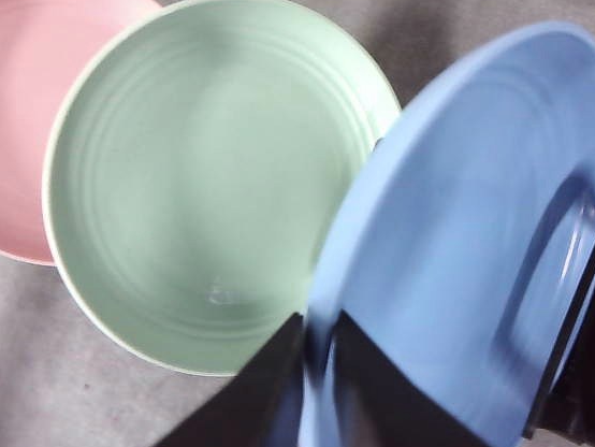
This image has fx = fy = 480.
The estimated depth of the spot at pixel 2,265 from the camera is 49.5 cm.
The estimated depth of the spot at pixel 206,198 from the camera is 27.5 cm.
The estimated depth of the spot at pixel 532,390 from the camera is 22.1 cm.
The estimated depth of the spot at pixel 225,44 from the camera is 24.8 cm.
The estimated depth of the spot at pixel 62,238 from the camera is 22.8 cm.
